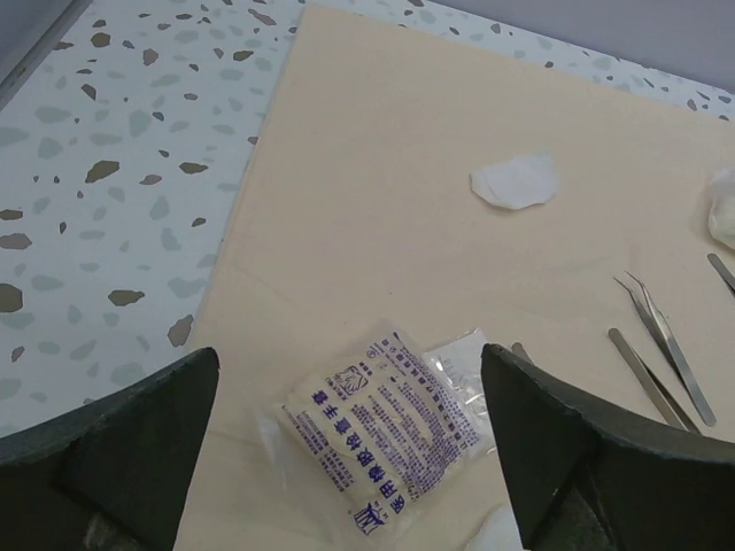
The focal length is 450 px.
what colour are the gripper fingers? Black or very dark grey
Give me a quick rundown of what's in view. A beige sheet covers most of a white speckled surface, with a clear packet printed in purple Chinese text near the bottom centre. Metal tweezers lie on the right, and a few white scraps are scattered around. Two dark gripper fingers come in from the bottom corners.
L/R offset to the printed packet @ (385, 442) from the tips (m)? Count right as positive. 0.013
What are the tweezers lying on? The beige sheet
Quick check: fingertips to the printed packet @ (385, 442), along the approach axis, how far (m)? 0.007
